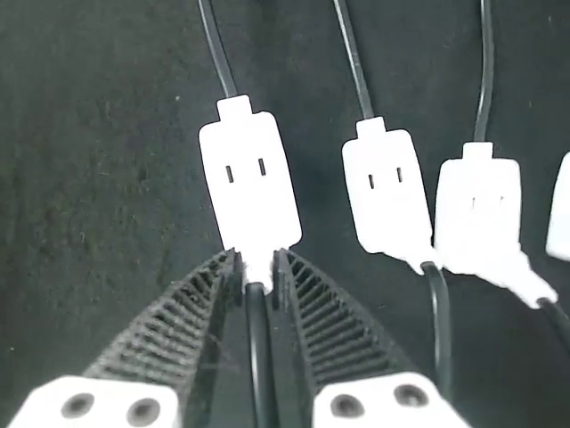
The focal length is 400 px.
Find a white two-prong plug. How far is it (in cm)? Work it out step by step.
Location: (259, 274)
Opposite edges: (228, 99), (272, 274)
Apparent size = √((272 - 228)² + (274 - 99)²) = 180 px
Physical size ≈ 6.2 cm
Distance = focal length × physical size / apparent size = 400 × 6.2 / 180 = 13.8 cm
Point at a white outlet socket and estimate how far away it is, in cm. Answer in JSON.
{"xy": [250, 191], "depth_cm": 14.0}
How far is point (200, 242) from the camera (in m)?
0.191
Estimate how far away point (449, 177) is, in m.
0.177
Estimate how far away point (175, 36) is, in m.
0.182
